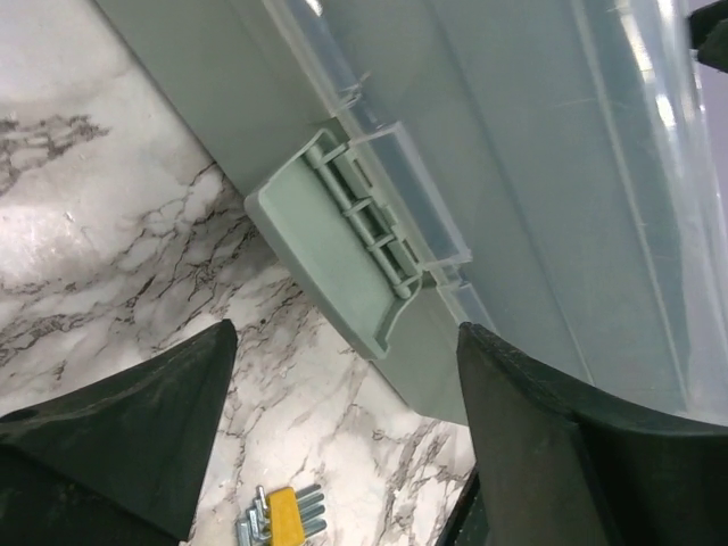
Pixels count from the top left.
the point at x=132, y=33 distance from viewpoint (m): 0.218
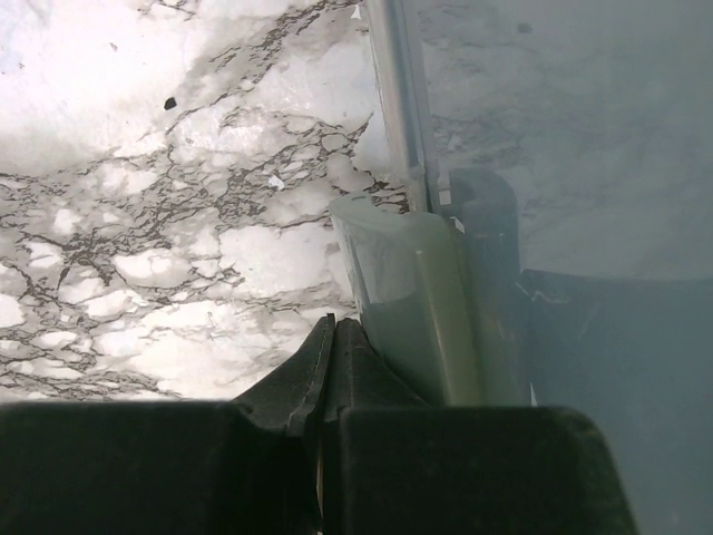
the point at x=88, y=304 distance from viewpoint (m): 0.242
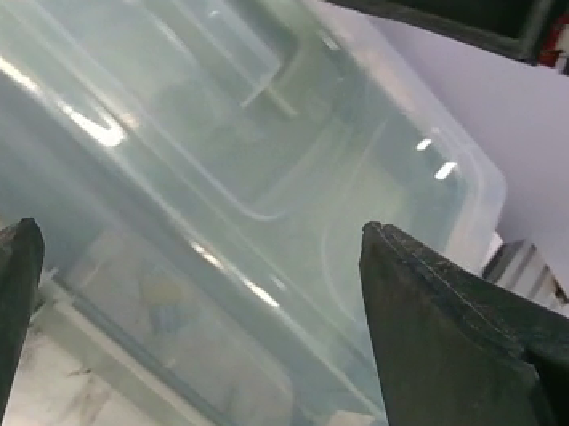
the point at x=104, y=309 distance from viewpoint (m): 0.306
